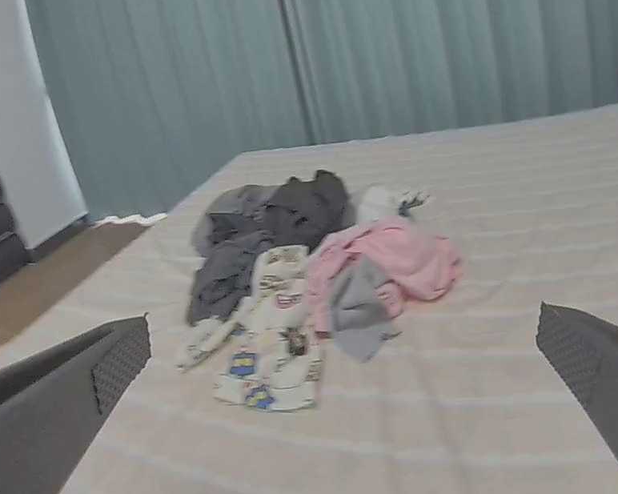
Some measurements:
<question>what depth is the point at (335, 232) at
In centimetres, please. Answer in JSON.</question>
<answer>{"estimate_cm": 70.7}</answer>
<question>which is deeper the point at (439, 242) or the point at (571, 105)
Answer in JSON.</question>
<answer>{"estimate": "point at (571, 105)"}</answer>
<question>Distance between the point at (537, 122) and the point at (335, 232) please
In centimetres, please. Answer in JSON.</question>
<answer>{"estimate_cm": 97.5}</answer>
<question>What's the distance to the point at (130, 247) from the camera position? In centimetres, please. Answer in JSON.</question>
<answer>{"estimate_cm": 109.2}</answer>
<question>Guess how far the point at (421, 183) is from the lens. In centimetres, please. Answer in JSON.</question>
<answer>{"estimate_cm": 105.7}</answer>
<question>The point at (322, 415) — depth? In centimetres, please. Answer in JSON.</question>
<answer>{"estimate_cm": 52.7}</answer>
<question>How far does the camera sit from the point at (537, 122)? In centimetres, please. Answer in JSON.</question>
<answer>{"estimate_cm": 123.9}</answer>
